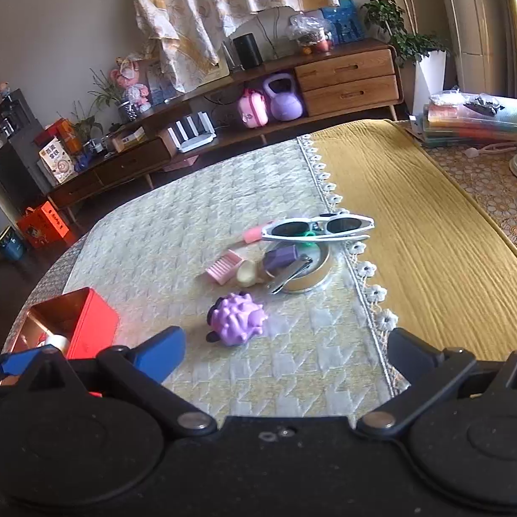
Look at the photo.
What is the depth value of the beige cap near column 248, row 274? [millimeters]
Roughly 345 mm from the viewpoint.
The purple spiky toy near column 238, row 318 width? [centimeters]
It's about 5.2 cm across.
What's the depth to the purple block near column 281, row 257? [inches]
Estimated at 12.8 in.
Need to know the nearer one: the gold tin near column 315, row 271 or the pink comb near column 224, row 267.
That would be the gold tin.
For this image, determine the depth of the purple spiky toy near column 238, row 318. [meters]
The purple spiky toy near column 238, row 318 sits about 0.279 m away.
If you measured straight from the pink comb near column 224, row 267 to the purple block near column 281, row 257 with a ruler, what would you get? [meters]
It's about 0.099 m.
